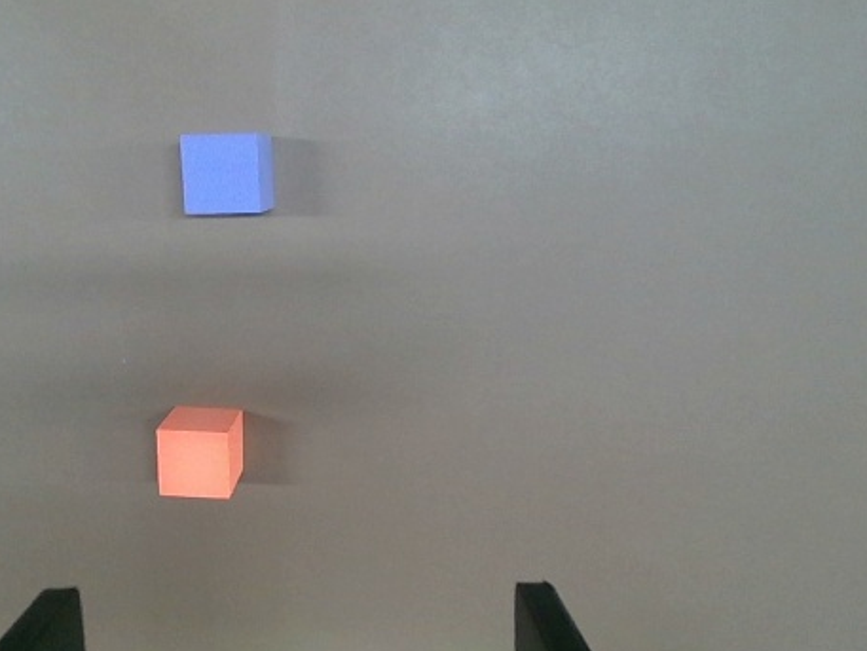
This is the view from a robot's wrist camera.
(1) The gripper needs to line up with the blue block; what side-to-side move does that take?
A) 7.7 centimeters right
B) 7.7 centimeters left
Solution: B)
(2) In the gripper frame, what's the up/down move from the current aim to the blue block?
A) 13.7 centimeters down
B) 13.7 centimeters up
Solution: B)
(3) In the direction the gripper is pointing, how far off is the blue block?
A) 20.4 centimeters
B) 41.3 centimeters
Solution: B)
